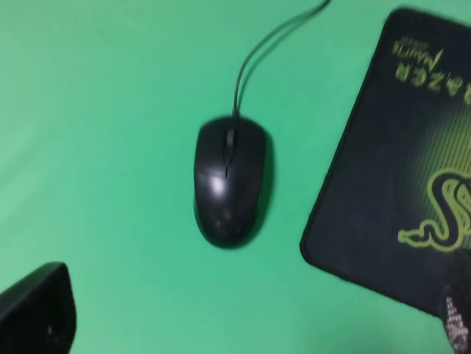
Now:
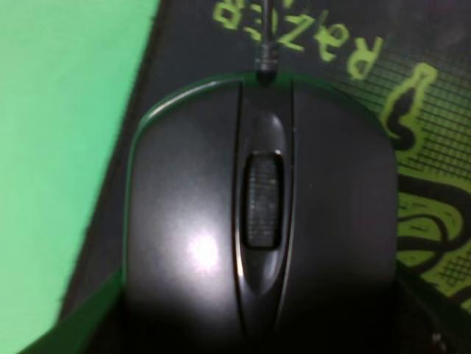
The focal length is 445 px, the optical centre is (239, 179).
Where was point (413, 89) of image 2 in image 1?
out of view
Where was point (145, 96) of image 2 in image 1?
[363, 112]
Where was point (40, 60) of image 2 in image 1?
[313, 95]
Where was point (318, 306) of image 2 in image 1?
on the gripper
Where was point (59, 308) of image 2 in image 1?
[306, 224]
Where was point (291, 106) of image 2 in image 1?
moved
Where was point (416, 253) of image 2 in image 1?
out of view
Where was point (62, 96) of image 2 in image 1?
[321, 111]
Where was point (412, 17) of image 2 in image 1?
out of view
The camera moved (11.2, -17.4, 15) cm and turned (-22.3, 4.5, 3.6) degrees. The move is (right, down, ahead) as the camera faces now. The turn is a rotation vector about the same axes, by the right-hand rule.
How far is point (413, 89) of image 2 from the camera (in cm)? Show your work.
Same point in image 1: out of view, so can't triangulate
Estimated depth ≈ 19.5 cm
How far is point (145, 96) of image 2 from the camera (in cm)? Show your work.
Same point in image 1: (363, 112)
Lens distortion: small
Without the rotation = (363, 112) rotated by (22.3, -4.5, -3.6) degrees = (331, -92)
Disparity in y = -92 - 96 = -188 px
Pixels from centre = -92 - 179 = -271 px
Depth = (focal length · move down - pixels from centre · move ahead) / disparity = (445 · (-17.4) - (-271) · 15) / (-188) = (-7743 - (-4065)) / (-188) = -3678 / (-188) = 19.6 cm
